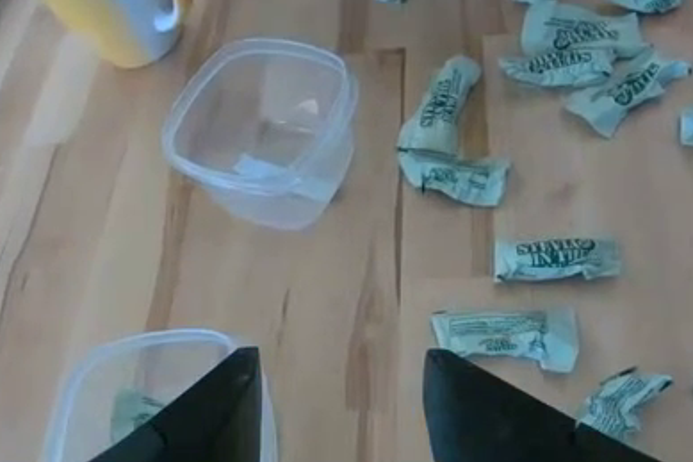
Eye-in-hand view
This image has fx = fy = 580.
Which thirds line would the small wrapper at [549, 259] have to cross the centre of the frame to reach: left or right?
Left

Is the gripper's left side, from the camera's view, the side facing the green-and-white packet at [533, 336]?
No

